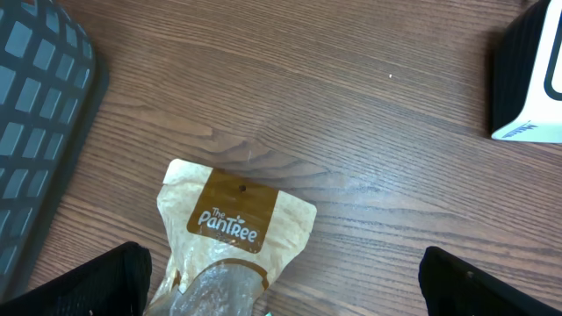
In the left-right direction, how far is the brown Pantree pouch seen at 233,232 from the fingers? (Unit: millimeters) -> Left: 42 millimeters.
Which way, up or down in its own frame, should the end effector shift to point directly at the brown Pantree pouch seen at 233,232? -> Down.
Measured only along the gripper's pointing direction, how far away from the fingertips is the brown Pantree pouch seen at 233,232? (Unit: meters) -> 0.126 meters.
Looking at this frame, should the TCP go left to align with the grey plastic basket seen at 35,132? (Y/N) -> Y.
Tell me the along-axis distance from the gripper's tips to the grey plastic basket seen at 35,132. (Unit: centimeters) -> 15.0 centimeters.
